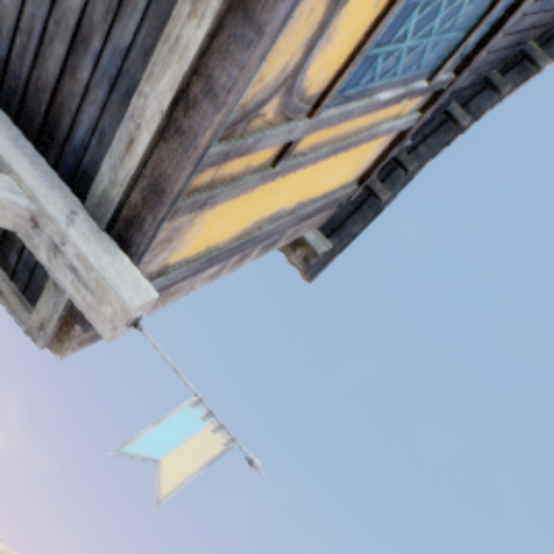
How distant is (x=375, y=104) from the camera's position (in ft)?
13.5

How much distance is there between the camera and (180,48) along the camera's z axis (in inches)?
98.3

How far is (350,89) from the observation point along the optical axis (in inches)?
146

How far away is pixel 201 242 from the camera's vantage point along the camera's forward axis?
3838mm

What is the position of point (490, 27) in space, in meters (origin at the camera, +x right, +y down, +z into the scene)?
(1.24, -1.46, 4.86)

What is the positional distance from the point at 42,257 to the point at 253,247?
1880mm

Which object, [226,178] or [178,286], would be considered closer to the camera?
[226,178]

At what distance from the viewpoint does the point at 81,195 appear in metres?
3.03

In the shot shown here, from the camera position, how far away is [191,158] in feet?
8.88

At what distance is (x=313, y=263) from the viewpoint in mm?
6159

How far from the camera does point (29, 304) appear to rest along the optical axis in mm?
3497

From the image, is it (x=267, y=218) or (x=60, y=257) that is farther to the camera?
(x=267, y=218)

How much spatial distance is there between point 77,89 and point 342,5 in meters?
1.07

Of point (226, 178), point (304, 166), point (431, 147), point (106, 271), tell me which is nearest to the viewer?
point (106, 271)

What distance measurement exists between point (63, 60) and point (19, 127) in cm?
44

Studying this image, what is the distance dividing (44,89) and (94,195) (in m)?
0.50

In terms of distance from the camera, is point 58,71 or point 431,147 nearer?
point 58,71

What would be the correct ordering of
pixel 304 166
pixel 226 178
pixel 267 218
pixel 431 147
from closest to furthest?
pixel 226 178
pixel 304 166
pixel 267 218
pixel 431 147

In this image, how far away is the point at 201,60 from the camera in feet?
8.34

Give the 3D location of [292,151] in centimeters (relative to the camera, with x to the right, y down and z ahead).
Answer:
(4, -61, 369)

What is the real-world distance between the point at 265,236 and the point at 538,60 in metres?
3.35

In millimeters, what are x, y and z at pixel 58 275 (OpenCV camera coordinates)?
(-997, -6, 2945)

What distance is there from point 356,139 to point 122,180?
197 centimetres
